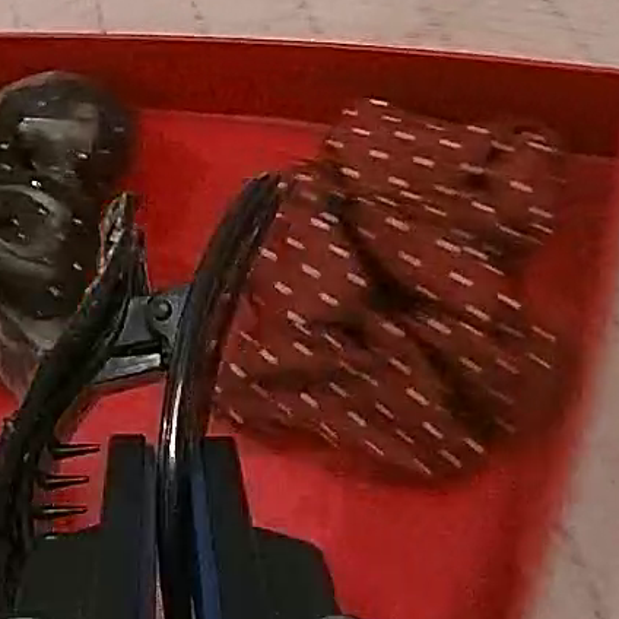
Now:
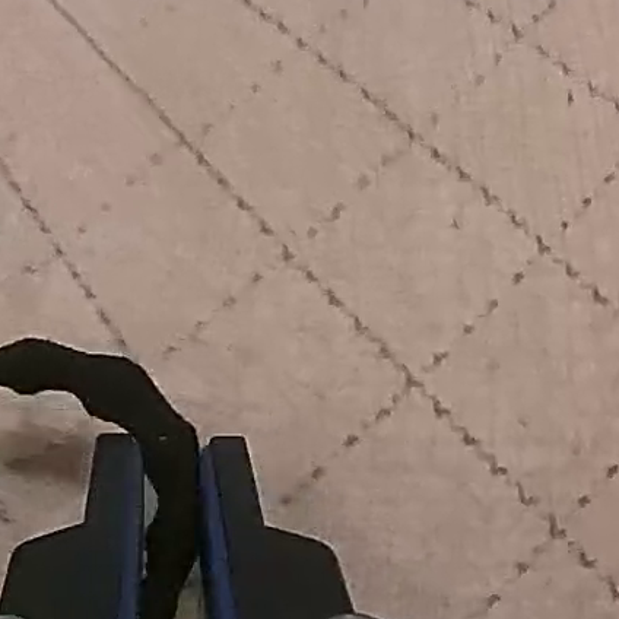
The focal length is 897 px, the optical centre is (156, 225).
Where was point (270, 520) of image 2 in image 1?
out of view
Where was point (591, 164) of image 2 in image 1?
out of view
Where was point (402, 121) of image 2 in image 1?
out of view
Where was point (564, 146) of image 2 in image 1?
out of view
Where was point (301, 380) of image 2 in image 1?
out of view
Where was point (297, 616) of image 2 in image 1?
on the gripper
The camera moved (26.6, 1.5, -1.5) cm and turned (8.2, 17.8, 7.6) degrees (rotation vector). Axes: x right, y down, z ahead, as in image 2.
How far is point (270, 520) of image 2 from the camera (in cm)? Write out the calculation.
Match in image 1: out of view, so can't triangulate
Depth: about 13.2 cm
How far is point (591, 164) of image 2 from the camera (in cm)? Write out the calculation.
Match in image 1: out of view, so can't triangulate
Depth: about 15.0 cm
